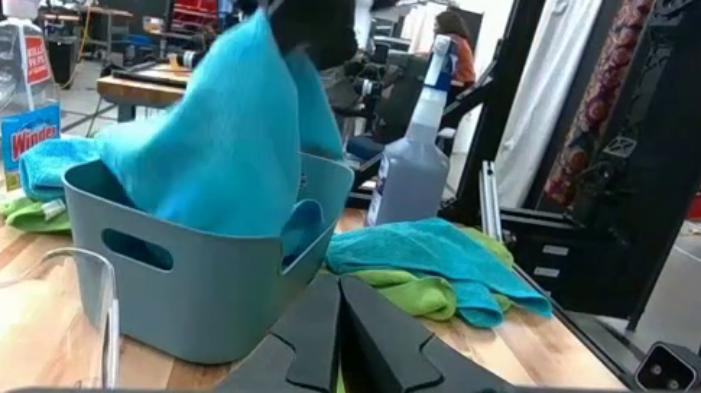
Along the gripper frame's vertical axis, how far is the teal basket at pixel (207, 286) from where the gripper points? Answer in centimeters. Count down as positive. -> 11.0
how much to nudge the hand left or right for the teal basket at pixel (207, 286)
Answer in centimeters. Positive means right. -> -7.9
